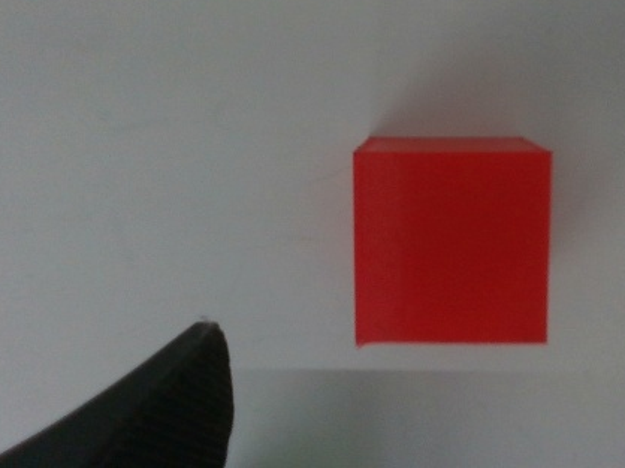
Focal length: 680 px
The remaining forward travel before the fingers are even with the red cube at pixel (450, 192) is 5.7cm.
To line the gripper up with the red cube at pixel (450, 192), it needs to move 0.7cm to the right.
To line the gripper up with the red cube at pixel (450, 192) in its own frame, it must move 1.4cm up.
